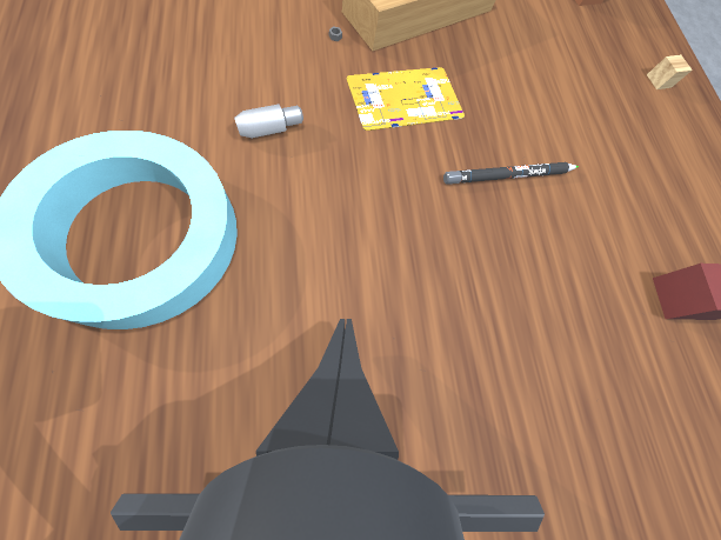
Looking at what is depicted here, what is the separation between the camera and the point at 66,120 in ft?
0.716

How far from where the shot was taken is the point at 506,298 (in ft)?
0.713

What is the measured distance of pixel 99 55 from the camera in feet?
0.781

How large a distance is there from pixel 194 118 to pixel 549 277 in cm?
27.2

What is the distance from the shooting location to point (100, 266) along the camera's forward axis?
0.191 meters

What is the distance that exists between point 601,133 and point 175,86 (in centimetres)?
34.3

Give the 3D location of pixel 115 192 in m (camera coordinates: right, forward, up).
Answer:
(-0.152, 0.207, 0.048)

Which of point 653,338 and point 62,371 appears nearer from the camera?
point 62,371

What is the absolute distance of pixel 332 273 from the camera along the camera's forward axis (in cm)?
20.7

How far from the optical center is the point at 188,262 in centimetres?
17.4

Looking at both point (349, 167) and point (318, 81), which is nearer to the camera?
point (349, 167)

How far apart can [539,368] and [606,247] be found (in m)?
0.112

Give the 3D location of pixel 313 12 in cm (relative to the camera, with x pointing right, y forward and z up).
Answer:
(-4.0, 28.1, 21.9)

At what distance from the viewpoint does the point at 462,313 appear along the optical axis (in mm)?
210

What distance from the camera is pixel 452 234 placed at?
22.8 centimetres

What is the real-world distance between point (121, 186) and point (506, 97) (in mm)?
299

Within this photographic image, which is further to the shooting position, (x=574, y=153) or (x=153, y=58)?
(x=574, y=153)
